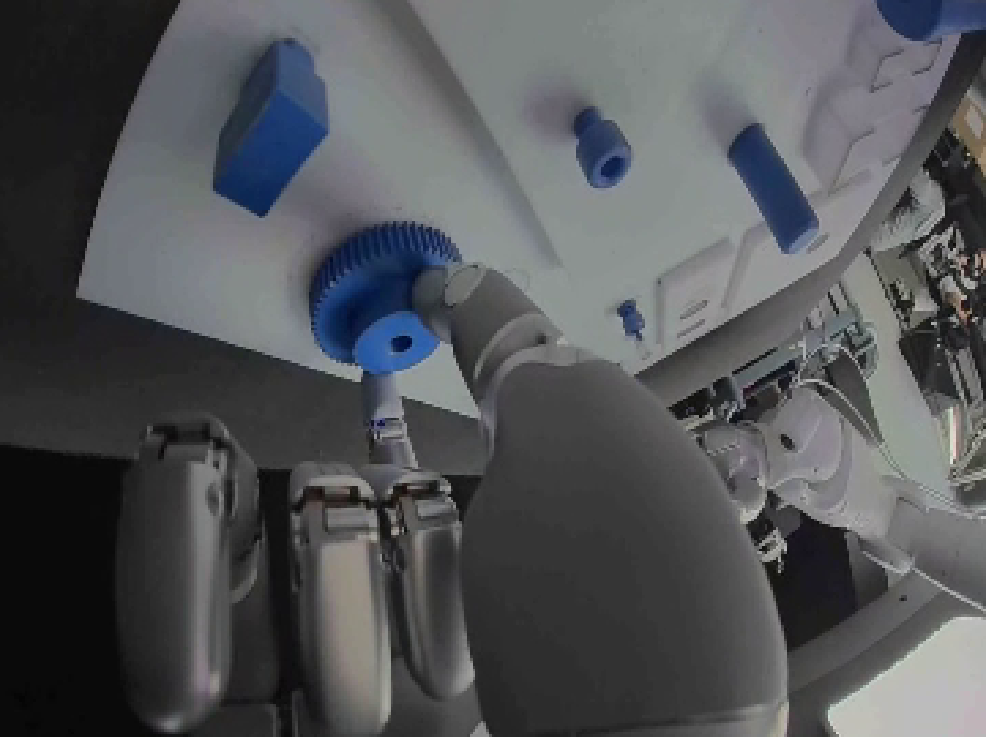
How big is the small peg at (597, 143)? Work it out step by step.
Real span ≈ 1.7 cm
Edges: (582, 112), (618, 183)
Span in the image = √((618 - 582)² + (183 - 112)²) = 80 px
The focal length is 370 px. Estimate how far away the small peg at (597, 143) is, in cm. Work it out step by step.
Depth = focal length × real span / span in the image = 370 × 1.7 / 80 = 7.9 cm
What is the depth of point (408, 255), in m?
0.109
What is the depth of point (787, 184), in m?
0.086
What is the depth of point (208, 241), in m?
0.084
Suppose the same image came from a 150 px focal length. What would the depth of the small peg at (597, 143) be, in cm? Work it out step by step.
Depth = focal length × real span / span in the image = 150 × 1.7 / 80 = 3.2 cm
